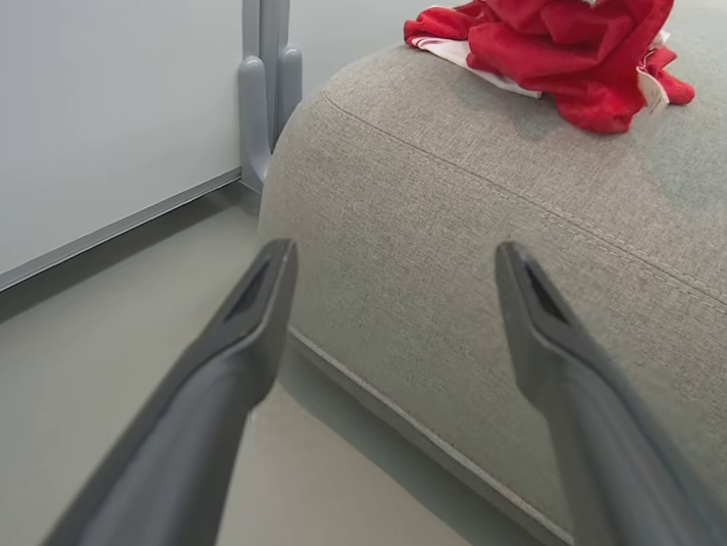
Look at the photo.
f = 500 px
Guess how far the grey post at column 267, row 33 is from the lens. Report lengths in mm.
Depth: 623 mm.
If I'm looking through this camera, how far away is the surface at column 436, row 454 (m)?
That's 0.431 m.
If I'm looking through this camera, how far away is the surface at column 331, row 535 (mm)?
It's about 456 mm away.
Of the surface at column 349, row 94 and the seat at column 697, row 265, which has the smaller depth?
It's the seat at column 697, row 265.
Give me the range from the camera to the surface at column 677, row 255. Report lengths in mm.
Close to 269 mm.
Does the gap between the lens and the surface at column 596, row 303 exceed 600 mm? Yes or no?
no
